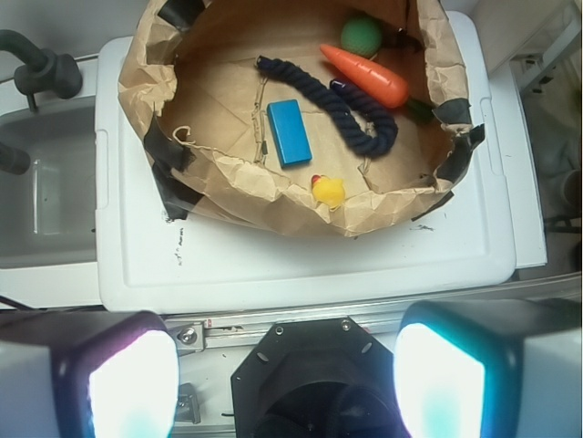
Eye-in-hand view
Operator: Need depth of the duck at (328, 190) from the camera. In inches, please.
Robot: 10.9 inches.
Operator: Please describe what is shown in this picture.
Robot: An open brown paper bag holding several small toy-like objects and a dark rope rests on a white plastic surface beside a sink, with parts of a gripper visible at the bottom.
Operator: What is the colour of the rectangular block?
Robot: Blue.
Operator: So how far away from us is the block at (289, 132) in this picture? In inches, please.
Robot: 11.3 inches.
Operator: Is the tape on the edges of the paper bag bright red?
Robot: No, the tape on the bag is black.
